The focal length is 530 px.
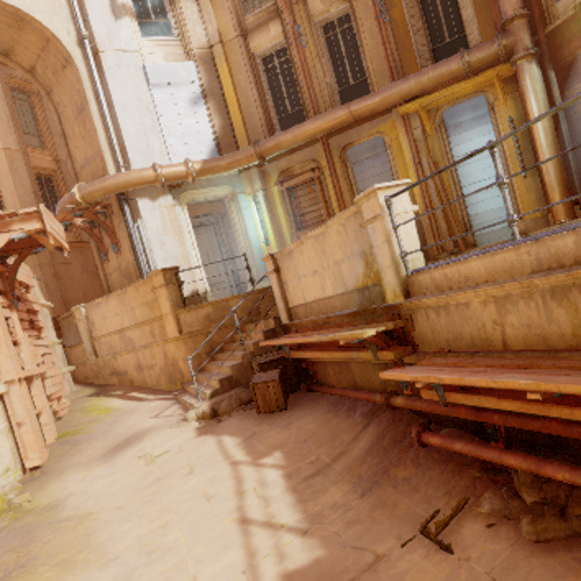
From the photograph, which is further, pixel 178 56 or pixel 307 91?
pixel 178 56

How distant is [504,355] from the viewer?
482cm

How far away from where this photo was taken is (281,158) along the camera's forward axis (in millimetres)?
16745

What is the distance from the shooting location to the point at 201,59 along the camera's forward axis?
17420mm

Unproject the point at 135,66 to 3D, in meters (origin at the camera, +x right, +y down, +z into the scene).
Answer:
(-4.51, -6.65, 16.78)

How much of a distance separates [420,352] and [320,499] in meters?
2.23

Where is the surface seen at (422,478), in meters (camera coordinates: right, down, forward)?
(1.53, 2.17, 5.79)

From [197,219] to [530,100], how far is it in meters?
11.7

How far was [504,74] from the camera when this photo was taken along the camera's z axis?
42.7 feet

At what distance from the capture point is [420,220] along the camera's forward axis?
1471 centimetres

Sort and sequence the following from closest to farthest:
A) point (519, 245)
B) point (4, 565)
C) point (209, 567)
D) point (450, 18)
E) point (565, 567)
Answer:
point (565, 567) < point (519, 245) < point (209, 567) < point (4, 565) < point (450, 18)

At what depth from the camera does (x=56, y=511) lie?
8.61 meters

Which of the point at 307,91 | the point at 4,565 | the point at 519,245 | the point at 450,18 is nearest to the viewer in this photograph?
the point at 519,245

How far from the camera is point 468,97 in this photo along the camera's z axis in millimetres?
13827

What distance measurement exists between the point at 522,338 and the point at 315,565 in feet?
10.2

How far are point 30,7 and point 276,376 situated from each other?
1317cm

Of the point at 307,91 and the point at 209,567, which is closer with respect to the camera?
the point at 209,567

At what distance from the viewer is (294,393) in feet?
34.9

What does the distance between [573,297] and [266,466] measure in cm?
510

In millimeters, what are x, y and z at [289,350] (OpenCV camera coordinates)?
(37, 1223, 10532)

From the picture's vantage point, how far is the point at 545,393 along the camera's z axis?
3.59 meters

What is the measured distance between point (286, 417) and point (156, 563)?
348 cm

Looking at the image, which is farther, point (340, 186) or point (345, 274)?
point (340, 186)
